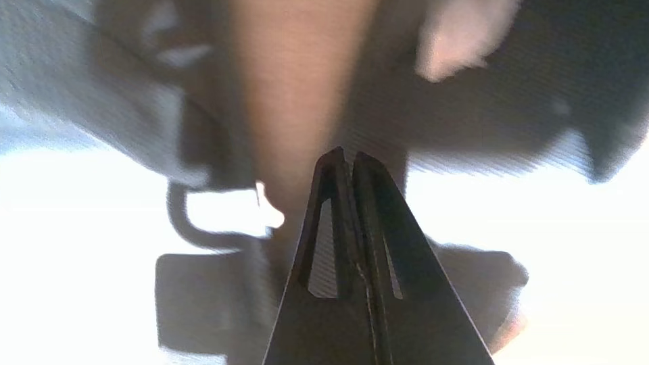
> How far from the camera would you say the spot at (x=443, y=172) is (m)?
0.143
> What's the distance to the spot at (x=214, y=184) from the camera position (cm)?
14.1
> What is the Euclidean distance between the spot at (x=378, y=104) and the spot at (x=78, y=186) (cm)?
9.8
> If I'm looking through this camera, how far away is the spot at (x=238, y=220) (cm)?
14.5
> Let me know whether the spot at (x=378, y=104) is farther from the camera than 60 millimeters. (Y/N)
Y
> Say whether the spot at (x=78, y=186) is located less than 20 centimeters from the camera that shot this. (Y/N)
Y
